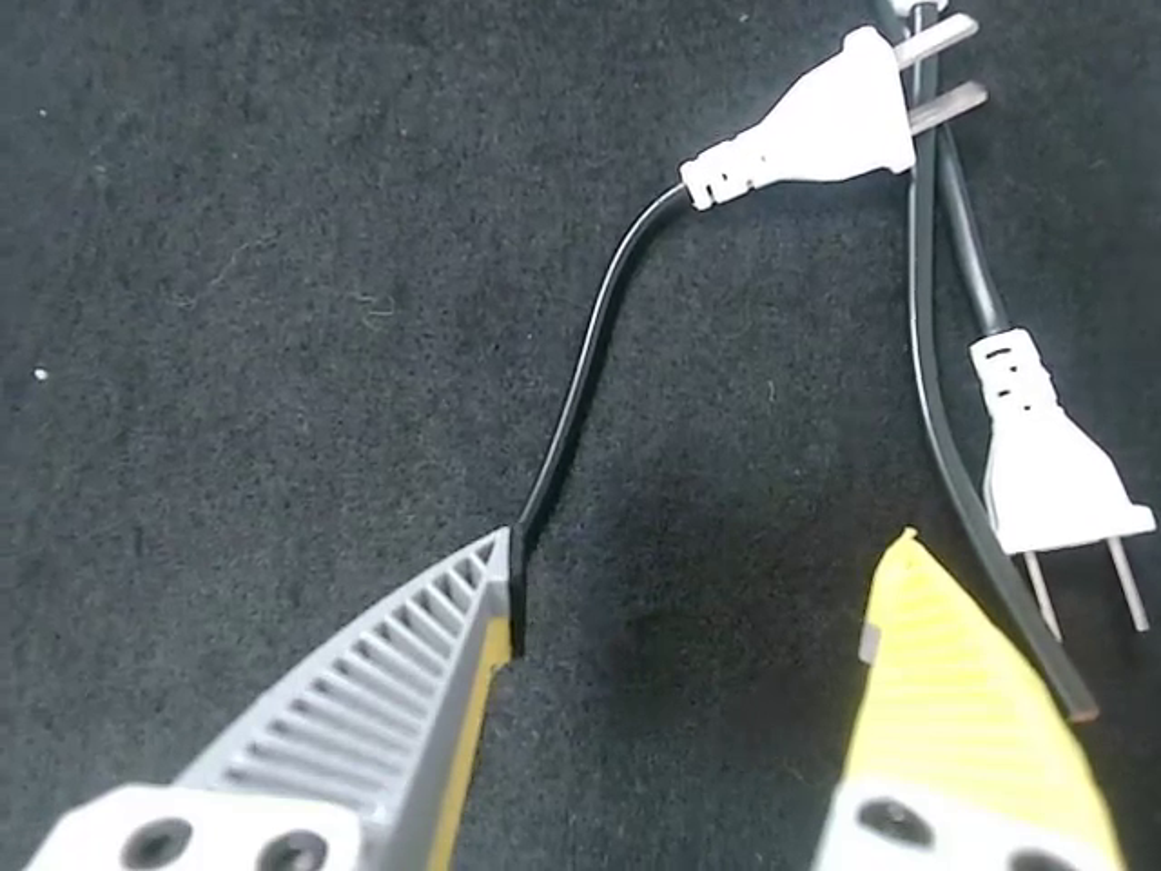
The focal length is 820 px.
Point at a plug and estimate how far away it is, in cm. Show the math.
Position in the image: (1054, 490)
Endpoints: (992, 526), (1109, 457)
Apparent size = sqrt((1109 - 992)^2 + (526 - 457)^2) = 136 px
Real size ≈ 2.1 cm
Depth = focal length * real size / apparent size = 820 * 2.1 / 136 = 12.7 cm
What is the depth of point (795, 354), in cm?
15.4
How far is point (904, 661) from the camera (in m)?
0.092
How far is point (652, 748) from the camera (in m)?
0.149
